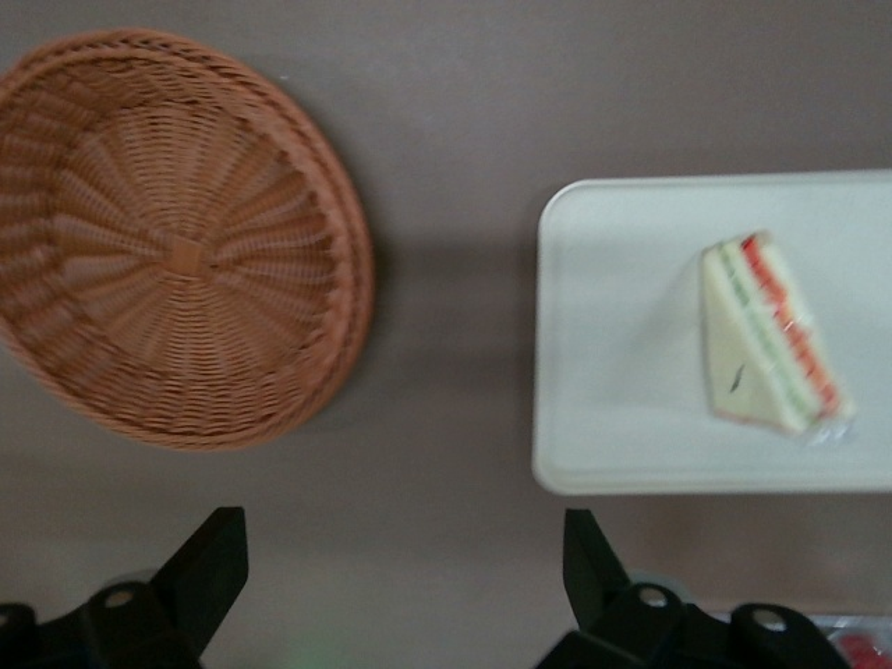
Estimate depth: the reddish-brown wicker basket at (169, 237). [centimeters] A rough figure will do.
about 41cm
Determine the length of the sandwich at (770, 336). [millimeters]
about 147mm
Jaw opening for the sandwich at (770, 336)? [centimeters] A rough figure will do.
about 9cm
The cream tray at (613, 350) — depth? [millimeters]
about 438mm
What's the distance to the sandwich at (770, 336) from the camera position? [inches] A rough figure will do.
about 15in
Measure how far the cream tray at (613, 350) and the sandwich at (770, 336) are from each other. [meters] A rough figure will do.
about 0.11m
